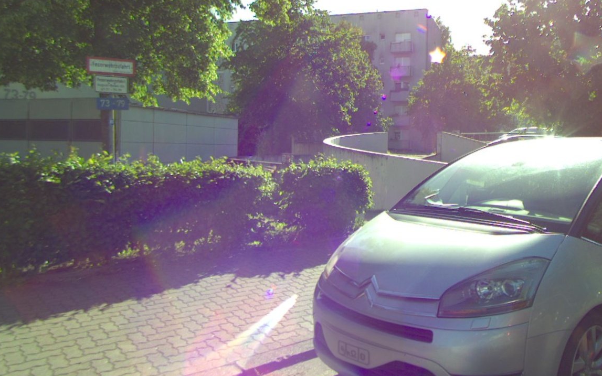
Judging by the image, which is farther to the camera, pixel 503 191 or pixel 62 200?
pixel 62 200

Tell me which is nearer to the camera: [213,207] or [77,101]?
[213,207]

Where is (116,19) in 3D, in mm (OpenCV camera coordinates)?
(-3334, -2974, 9665)

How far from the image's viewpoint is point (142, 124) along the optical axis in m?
14.9

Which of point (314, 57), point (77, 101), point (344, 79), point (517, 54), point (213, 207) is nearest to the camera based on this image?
point (213, 207)

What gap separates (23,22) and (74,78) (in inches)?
49.2

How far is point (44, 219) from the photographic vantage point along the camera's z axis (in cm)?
574

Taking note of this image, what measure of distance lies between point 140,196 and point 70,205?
73cm

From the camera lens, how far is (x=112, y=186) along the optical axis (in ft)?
19.8

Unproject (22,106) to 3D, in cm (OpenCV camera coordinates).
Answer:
(-769, -223, 1516)

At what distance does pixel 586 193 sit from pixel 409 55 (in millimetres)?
59190

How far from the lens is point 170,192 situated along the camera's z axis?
6.43 meters

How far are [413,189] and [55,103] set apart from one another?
516 inches

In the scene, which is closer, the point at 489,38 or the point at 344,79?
the point at 489,38

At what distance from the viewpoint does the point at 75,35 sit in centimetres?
975

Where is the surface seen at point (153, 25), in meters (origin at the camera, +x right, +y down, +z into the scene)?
(-2.57, -2.75, 9.26)

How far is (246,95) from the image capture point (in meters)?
27.0

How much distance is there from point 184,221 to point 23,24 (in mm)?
3810

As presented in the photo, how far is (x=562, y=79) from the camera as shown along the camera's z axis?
43.3 feet

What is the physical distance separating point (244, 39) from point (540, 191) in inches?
959

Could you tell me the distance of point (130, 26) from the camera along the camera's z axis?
8891mm

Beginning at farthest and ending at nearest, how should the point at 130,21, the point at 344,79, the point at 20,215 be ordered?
the point at 344,79 > the point at 130,21 > the point at 20,215

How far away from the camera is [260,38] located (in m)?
26.6
